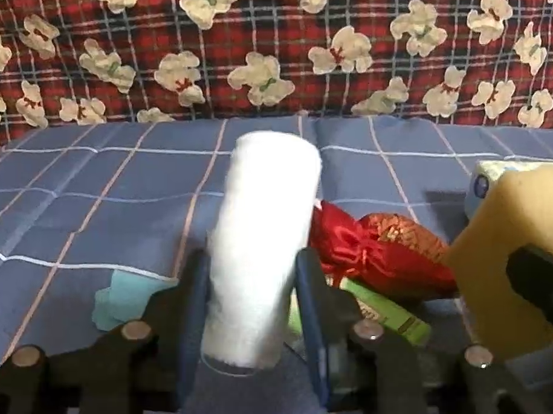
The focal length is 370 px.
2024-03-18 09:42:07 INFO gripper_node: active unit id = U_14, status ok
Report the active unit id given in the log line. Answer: The active unit id is U_14.
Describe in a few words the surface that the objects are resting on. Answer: A blue checked cloth
I'm curious how wide the rolled white towel located at (263, 248) is. Answer: 27 mm
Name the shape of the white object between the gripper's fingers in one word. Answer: Cylinder
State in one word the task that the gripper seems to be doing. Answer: Grasping
